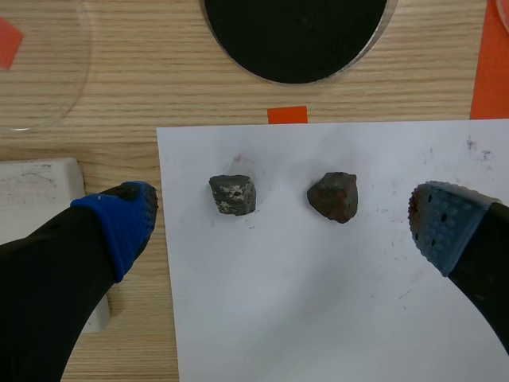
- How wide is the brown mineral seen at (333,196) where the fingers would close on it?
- Probably around 2.5 centimeters.
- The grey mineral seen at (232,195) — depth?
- About 14.6 centimeters from the camera.
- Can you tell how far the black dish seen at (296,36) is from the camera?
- I'd say 14.7 centimeters.
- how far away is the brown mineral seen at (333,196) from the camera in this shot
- Maybe 15.0 centimeters.
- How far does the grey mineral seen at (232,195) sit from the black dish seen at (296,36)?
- My estimate is 8.1 centimeters.
